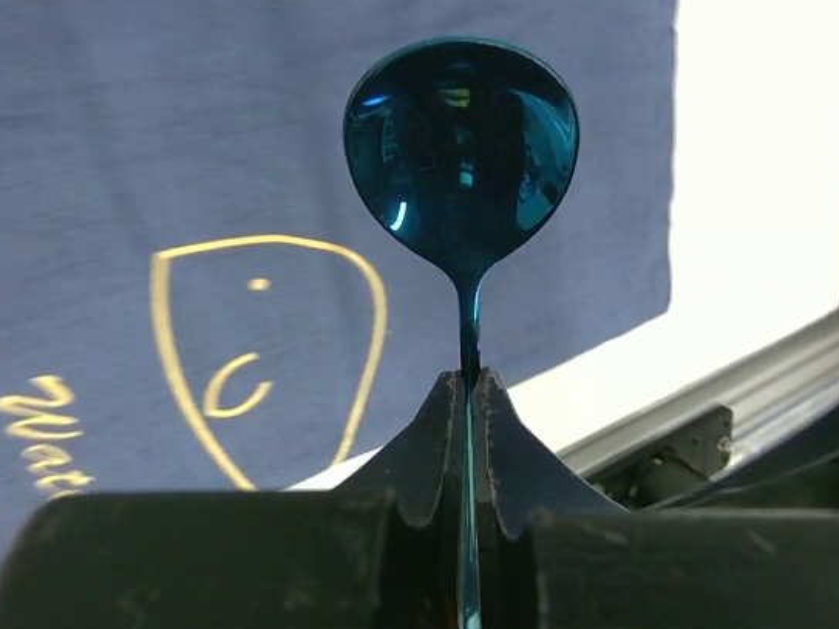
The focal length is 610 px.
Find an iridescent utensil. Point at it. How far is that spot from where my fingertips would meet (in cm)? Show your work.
Where the fingertips would meet: pixel (469, 383), depth ≈ 14.9 cm
Iridescent utensil: pixel (459, 125), depth ≈ 11.4 cm
Forward = object depth - fingertip depth = 11.4 - 14.9 = -3.5 cm
Right of the fingertips ≈ -0.2 cm
Down from the fingertips ≈ -5.3 cm
Distance = sqrt(forward^2 + right^2 + down^2) = sqrt((-3.5)^2 + (-0.2)^2 + (-5.3)^2) = 6.4 cm
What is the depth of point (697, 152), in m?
0.42
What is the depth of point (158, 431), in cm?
30.1
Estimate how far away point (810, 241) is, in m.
0.53
